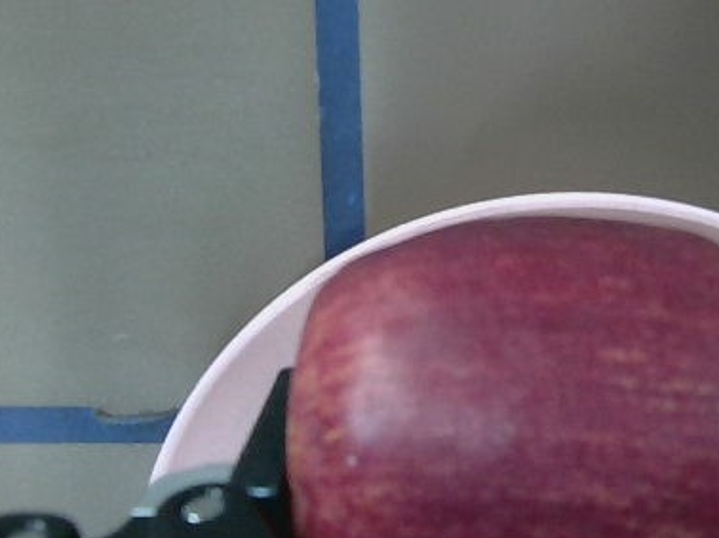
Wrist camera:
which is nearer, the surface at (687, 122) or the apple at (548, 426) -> It's the apple at (548, 426).
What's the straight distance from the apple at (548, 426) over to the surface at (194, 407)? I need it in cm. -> ~11 centimeters
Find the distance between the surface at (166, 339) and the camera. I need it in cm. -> 23 centimeters or so.
